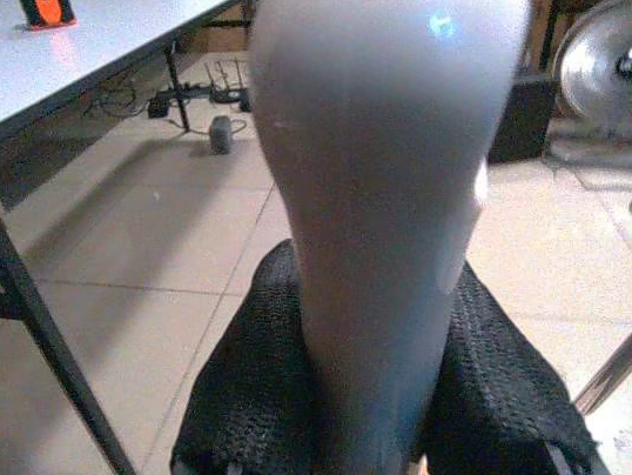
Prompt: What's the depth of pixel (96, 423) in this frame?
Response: ~0.674m

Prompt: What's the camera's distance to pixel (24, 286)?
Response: ~0.530m

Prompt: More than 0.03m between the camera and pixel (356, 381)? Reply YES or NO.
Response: YES

